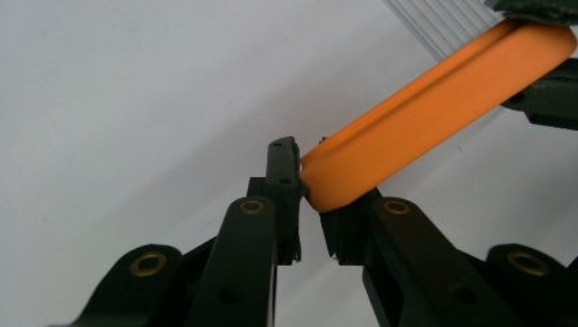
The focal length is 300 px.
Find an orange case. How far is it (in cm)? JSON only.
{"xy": [521, 49], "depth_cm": 7.7}
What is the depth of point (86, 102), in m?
0.22
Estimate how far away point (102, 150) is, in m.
0.21
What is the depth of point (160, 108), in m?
0.22
